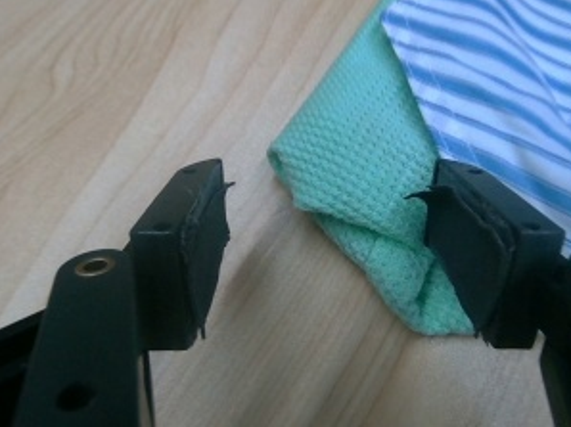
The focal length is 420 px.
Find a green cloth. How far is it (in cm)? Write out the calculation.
Pixel: (351, 154)
Edges: (273, 166), (434, 150)
Size in the image = √((434 - 273)² + (166 - 150)²) = 162 px
True size ≈ 4.0 cm
Distance from the camera = focal length × true size / size in the image = 420 × 4.0 / 162 = 10.4 cm
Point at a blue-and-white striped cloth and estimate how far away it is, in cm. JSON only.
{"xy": [550, 54], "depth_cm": 13.1}
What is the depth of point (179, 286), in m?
0.07
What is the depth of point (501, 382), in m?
0.10
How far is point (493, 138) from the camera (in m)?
0.11
